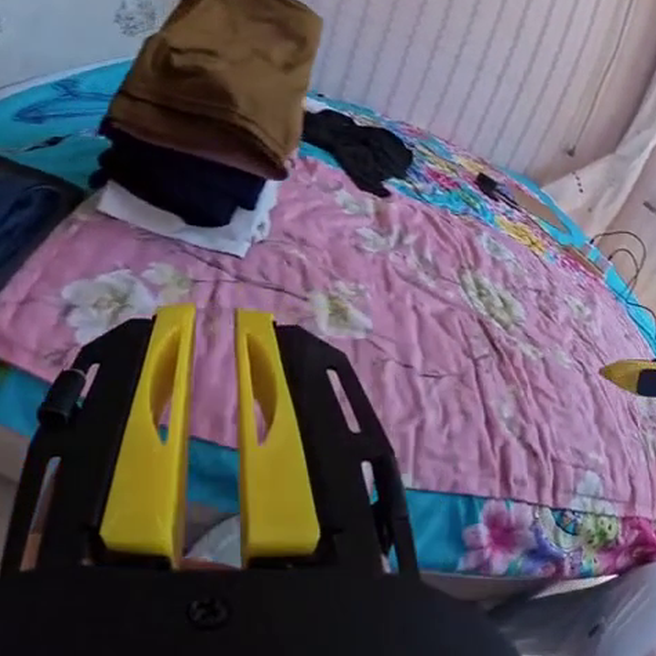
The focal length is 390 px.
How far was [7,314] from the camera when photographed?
1.213ft

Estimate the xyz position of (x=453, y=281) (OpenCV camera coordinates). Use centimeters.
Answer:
(28.6, -10.1, 87.0)

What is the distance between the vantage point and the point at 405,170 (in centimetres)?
136.4

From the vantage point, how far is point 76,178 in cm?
63.7

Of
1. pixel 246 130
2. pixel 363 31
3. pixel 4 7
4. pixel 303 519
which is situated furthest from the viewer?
pixel 363 31

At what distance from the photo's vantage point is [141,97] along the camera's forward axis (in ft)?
1.391

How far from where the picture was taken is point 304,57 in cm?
55.0

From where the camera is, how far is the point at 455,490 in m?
0.484

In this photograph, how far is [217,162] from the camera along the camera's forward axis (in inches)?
20.82

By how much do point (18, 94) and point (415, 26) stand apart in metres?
1.982

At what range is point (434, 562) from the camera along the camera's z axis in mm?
478

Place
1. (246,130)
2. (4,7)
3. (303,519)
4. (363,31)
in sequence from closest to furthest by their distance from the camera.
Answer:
(303,519) → (246,130) → (4,7) → (363,31)

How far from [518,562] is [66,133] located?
4.314 feet

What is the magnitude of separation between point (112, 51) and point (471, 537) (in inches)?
75.36

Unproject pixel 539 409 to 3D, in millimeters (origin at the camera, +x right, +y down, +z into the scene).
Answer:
(367, 138, 629)

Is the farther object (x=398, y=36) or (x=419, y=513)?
(x=398, y=36)

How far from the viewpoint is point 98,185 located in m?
0.519

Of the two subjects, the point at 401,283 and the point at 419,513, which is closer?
the point at 419,513

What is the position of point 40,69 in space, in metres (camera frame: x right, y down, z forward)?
(-0.869, -0.843, 0.834)

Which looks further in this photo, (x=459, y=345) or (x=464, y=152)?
(x=464, y=152)

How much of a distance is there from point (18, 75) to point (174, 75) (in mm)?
878

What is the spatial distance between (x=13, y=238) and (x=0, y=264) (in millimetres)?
49

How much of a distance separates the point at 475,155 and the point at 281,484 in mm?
2527
